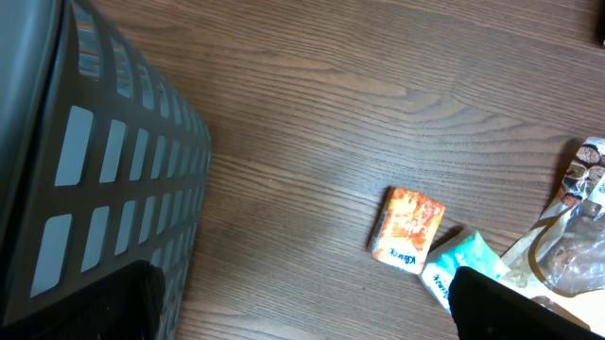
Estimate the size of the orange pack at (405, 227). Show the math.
True size ≈ 7.6 cm
Endpoints: (392, 264), (419, 193)
Size in the image = √((419 - 392)² + (264 - 193)²) = 76 px
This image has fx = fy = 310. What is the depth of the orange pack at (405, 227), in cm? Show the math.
Distance from the camera = focal length × true size / size in the image = 310 × 7.6 / 76 = 31.0 cm
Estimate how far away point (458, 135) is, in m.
0.331
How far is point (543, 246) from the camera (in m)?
0.311
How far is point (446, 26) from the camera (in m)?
0.333
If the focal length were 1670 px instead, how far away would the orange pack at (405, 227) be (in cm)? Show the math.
Distance from the camera = focal length × true size / size in the image = 1670 × 7.6 / 76 = 167.0 cm
